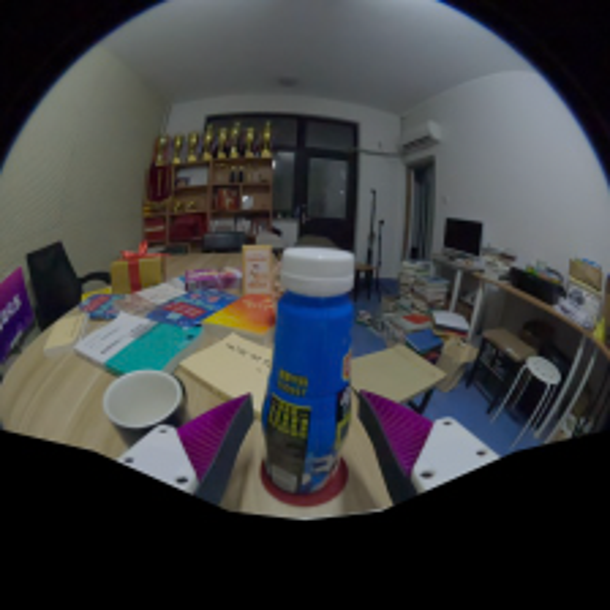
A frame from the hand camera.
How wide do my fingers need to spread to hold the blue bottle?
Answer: Probably around 42 millimetres.
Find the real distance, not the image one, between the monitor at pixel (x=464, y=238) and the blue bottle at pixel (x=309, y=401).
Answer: It comes to 2617 millimetres.
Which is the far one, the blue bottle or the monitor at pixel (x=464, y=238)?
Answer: It's the monitor.
